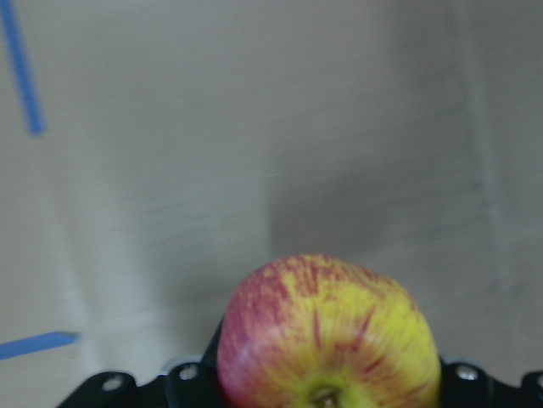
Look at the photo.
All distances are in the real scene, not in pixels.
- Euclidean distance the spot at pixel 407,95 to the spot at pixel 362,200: 6 cm
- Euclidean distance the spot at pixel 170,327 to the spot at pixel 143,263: 4 cm
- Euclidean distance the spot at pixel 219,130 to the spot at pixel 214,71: 3 cm
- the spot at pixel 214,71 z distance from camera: 23 cm
